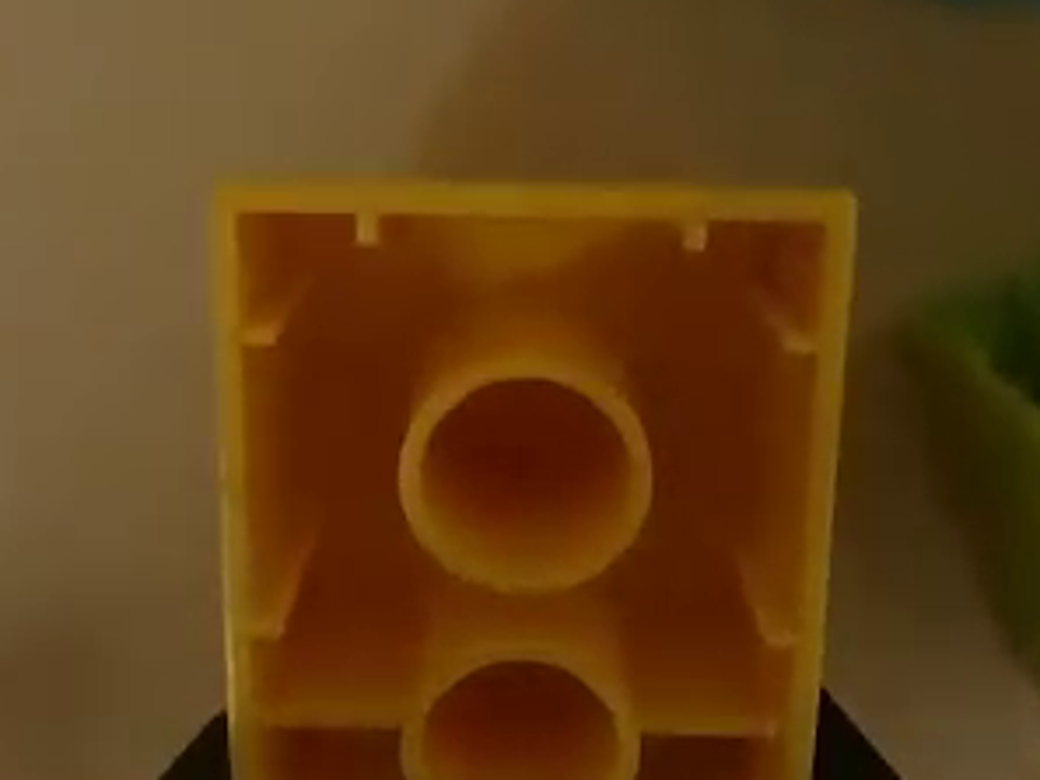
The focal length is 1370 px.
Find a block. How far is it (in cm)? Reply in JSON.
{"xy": [530, 417], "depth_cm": 7.9}
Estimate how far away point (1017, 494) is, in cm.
8.0
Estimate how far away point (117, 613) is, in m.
0.101
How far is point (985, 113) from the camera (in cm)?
9.3
